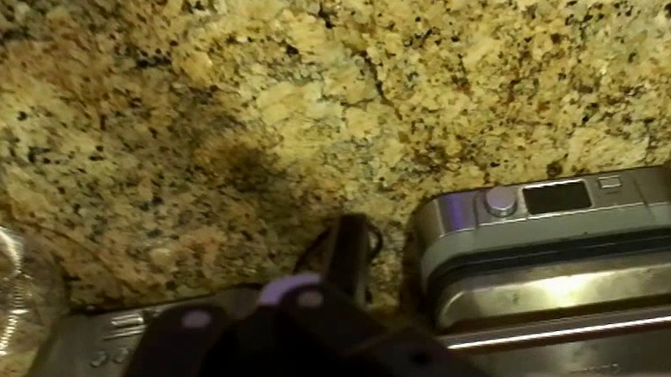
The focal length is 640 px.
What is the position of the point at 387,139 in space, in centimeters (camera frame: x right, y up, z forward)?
(5.4, 5.0, 65.0)

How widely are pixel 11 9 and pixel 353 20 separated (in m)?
0.29

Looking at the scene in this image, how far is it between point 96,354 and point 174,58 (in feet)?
1.08

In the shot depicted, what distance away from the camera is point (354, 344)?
3.88 inches

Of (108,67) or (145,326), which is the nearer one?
(108,67)

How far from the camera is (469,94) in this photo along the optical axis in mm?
618

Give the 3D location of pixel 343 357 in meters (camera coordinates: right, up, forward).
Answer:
(0.001, -0.026, 0.097)

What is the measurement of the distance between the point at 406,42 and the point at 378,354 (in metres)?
0.53

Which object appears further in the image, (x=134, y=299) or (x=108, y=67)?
(x=134, y=299)

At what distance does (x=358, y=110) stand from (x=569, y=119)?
0.22 meters

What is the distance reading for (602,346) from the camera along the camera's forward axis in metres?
0.60

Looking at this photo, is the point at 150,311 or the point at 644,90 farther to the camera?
the point at 150,311

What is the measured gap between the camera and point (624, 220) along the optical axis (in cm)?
60.7

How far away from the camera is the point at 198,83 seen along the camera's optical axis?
2.033 ft

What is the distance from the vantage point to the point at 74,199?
0.70m

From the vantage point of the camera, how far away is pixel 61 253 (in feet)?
2.43

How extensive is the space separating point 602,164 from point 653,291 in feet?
0.50

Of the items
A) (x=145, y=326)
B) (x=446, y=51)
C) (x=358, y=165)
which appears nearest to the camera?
(x=446, y=51)

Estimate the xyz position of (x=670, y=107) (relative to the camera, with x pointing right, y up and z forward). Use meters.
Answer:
(0.347, 0.084, 0.621)

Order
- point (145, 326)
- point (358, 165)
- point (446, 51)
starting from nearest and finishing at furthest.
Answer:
1. point (446, 51)
2. point (358, 165)
3. point (145, 326)

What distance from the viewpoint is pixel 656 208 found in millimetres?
607

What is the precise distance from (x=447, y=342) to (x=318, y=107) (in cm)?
25.7

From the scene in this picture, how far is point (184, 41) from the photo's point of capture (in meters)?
0.60
